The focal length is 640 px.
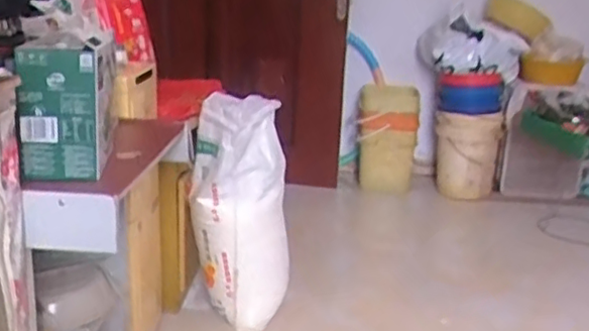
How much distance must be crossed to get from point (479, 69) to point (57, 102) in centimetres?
184.1

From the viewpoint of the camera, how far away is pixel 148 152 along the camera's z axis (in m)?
1.45

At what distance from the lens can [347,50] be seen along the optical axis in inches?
103.81

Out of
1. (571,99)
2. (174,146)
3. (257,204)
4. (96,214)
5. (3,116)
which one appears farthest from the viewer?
(571,99)

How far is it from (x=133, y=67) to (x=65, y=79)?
96.9 cm

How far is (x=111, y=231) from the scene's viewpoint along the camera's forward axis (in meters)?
1.03

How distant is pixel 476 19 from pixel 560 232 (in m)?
0.83

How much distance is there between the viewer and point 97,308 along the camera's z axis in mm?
1523

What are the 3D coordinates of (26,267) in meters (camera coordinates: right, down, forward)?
(-0.431, 0.165, 1.034)

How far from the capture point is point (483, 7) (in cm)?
236.8

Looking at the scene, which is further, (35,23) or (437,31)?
(437,31)

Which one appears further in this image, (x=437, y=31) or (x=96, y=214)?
(x=437, y=31)

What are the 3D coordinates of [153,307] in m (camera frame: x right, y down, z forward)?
(-0.404, 0.407, 1.848)

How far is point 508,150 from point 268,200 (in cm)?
121.1

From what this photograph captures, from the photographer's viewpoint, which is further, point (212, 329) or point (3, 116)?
point (212, 329)

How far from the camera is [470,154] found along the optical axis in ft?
8.71

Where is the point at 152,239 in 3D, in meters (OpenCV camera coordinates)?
(-0.390, 0.204, 1.770)

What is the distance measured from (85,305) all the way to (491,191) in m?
1.83

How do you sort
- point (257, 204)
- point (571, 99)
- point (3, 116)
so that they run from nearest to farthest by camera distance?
point (3, 116), point (257, 204), point (571, 99)

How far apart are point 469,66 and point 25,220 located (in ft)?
6.29

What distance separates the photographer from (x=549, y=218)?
2339 millimetres

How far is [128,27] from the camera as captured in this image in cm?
192.8

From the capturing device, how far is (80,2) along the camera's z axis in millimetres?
1852
